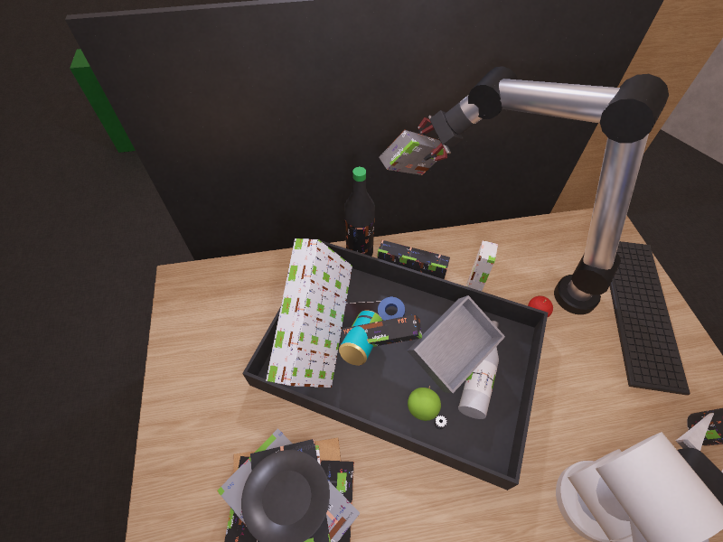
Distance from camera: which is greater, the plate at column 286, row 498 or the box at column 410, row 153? the box
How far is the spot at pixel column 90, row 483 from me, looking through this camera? approx. 171.0 centimetres
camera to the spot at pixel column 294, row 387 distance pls approx. 100.6 centimetres
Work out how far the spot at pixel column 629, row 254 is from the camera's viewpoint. approx. 120.7 centimetres
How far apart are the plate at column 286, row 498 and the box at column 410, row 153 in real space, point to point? approx. 79.8 centimetres
